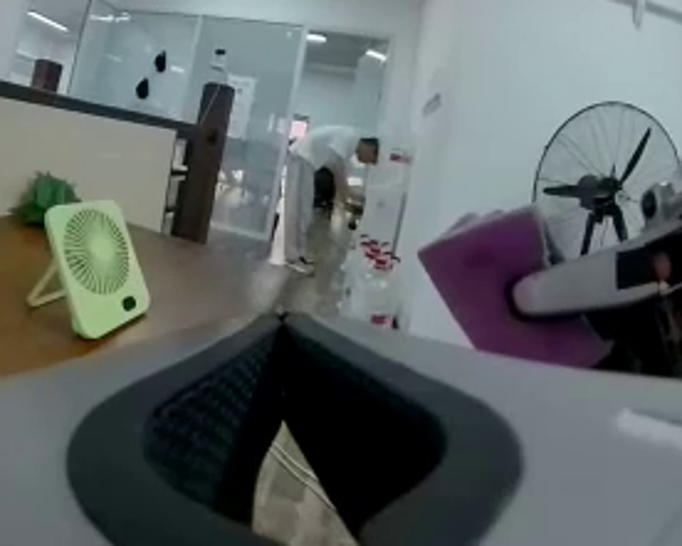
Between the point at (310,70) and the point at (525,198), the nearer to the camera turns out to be the point at (525,198).
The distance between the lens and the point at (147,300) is 0.5m.
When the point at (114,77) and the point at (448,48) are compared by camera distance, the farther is the point at (114,77).
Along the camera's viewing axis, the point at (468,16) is 1.6m out.
